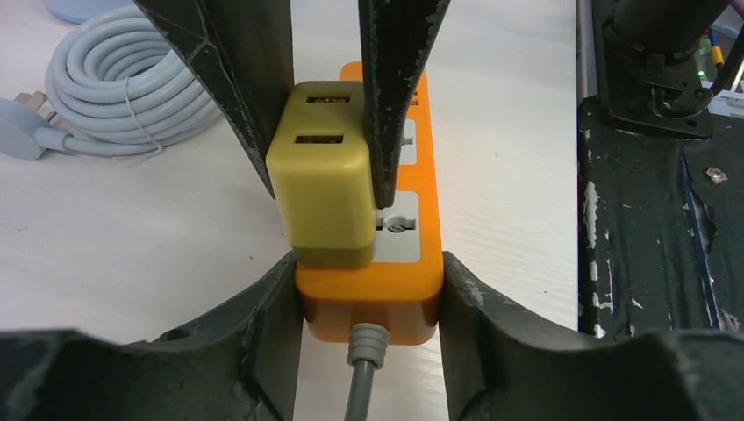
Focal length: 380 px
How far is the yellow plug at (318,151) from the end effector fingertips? 6.7 cm
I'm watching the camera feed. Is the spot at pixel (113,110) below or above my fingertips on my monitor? Above
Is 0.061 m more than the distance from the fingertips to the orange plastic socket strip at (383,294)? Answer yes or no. Yes
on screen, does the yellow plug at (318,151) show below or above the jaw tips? Above
